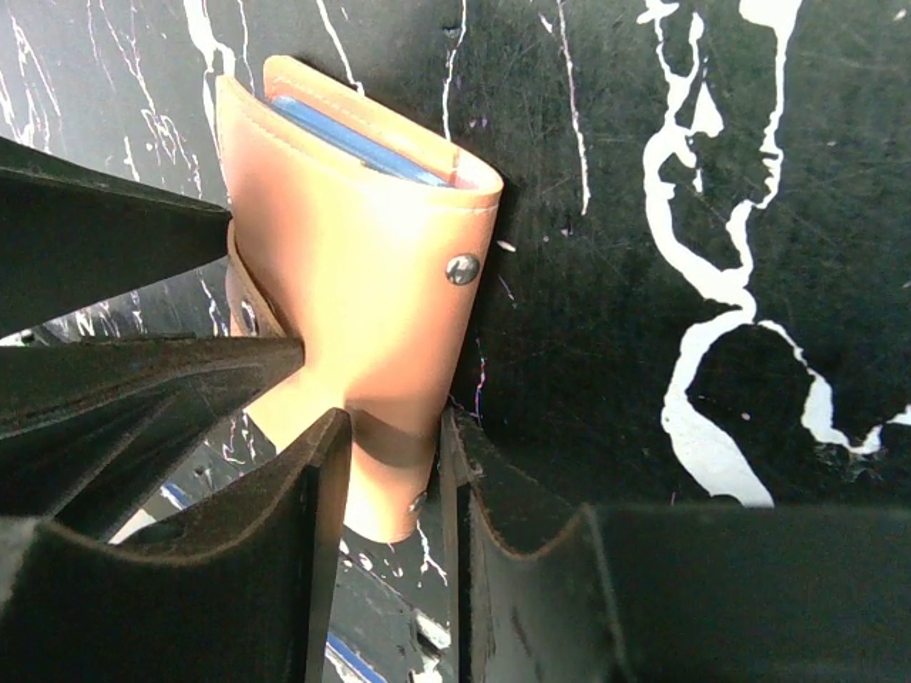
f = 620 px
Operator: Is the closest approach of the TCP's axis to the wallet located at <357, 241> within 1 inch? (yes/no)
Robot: no
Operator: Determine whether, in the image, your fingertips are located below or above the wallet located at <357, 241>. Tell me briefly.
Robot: In the image, the fingertips are below the wallet located at <357, 241>.
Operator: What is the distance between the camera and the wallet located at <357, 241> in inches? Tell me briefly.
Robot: Looks like 4.7 inches.
